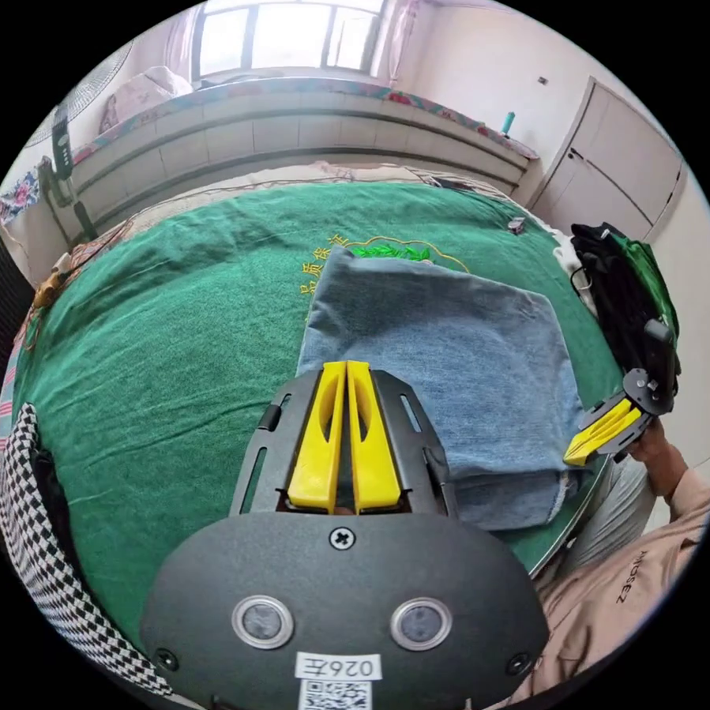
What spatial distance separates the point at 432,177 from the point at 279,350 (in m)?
0.83

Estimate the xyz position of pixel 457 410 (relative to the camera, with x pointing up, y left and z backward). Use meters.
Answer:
(-0.056, -0.106, -0.211)

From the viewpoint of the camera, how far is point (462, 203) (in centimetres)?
51.3

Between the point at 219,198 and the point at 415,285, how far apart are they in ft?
1.76

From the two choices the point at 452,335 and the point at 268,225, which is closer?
the point at 452,335

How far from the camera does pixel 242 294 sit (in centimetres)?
26.9

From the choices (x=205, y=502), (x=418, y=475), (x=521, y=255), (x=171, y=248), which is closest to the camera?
(x=418, y=475)

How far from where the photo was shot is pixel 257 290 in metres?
0.28

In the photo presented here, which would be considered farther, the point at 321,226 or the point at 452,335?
the point at 321,226

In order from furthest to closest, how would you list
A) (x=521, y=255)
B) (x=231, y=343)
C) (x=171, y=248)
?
(x=521, y=255) → (x=171, y=248) → (x=231, y=343)

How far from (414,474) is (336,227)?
1.333 ft

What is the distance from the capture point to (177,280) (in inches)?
11.10

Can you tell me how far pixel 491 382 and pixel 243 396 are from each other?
27.4cm

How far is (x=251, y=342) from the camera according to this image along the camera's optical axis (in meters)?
0.24

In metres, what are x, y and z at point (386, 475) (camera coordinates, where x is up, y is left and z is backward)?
(-0.040, -0.011, -0.067)

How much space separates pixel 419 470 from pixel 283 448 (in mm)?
49

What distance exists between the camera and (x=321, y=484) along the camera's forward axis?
0.06 meters

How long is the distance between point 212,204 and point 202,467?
20.01 inches

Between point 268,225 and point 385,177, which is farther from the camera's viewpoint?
point 385,177

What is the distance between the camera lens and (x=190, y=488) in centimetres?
15.4

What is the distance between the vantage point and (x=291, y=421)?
8.4 cm

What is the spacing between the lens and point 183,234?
1.005ft

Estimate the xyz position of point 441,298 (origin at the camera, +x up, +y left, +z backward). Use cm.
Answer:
(6.9, -10.5, -25.3)
